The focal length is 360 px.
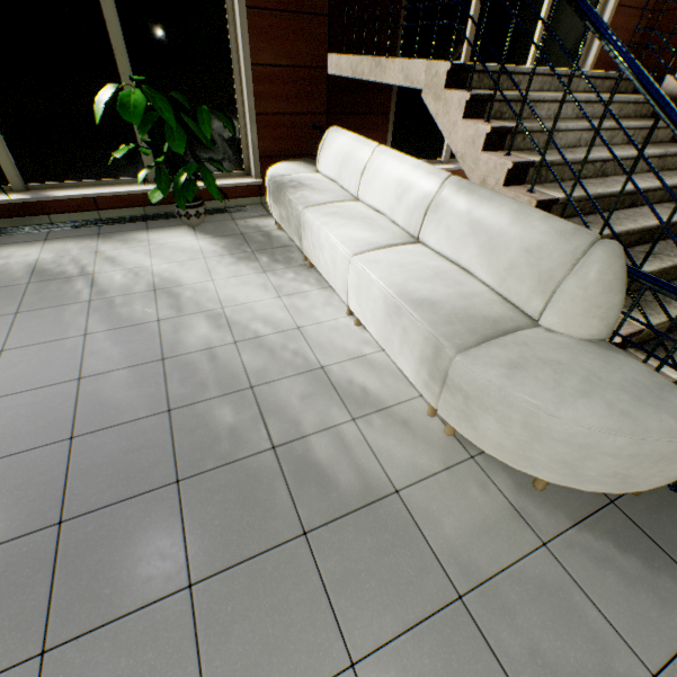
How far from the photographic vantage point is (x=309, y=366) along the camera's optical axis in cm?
256

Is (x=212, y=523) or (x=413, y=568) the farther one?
(x=212, y=523)

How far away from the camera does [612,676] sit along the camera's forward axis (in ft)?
4.36

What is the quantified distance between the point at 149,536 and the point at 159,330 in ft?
5.22

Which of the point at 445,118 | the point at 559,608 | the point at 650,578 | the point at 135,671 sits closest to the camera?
the point at 135,671

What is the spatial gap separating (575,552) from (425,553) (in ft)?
2.30

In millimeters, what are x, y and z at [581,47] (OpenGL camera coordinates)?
(1396, 1667, -2008)

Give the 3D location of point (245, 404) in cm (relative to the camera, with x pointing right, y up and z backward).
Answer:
(-58, -41, -227)

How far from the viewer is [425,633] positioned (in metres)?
1.41

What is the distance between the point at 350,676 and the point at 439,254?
7.89ft

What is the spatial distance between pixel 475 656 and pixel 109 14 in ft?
18.7

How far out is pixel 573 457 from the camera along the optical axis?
1587mm

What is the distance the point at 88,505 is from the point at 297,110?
15.8 ft

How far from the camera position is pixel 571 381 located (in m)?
1.62

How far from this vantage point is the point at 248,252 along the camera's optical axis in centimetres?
393

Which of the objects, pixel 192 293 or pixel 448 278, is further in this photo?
pixel 192 293

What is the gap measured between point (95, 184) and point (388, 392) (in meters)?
4.44

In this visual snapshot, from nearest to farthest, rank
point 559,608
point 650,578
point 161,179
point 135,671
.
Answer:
point 135,671 < point 559,608 < point 650,578 < point 161,179

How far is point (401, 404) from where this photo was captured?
2316 mm

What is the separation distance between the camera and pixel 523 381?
5.39ft

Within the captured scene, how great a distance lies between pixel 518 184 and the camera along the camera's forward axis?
8.67 ft

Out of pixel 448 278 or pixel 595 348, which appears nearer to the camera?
pixel 595 348

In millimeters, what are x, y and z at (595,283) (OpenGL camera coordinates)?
(1285, 277, -1770)
